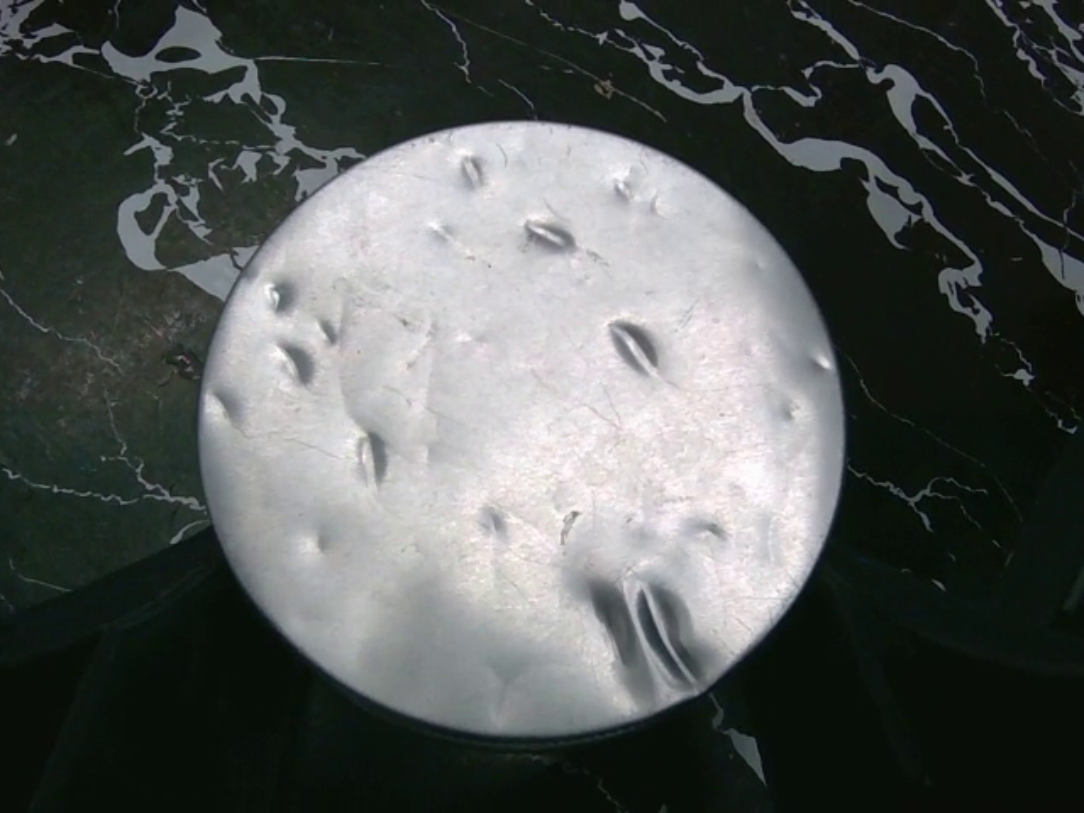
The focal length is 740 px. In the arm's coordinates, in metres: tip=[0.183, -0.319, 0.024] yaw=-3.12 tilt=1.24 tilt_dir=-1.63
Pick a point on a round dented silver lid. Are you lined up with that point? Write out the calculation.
Round dented silver lid: pixel (522, 415)
Going straight down, the gripper lands at: (520, 500)
Offset right in the image ≈ -0.012 m
Offset up in the image ≈ -0.004 m
Image right, in the arm's axes = (cos(yaw), sin(yaw)) = (cos(-3.12), sin(-3.12)) = (-1.000, -0.022)
Image up, in the arm's axes = (-sin(yaw), cos(yaw)) = (0.022, -1.000)
Move = offset right × image right + offset up × image up = -0.012 × (-1.000, -0.022) + (-0.004) × (0.022, -1.000) = (0.012, 0.004) m
New position = tip + move = (0.183, -0.319) + (0.012, 0.004) = (0.195, -0.315) m
Length of the move = √(0.012² + 0.004²) = 0.013 m
Lined up (within 0.02 m)? 0.013 < 0.02, so yes
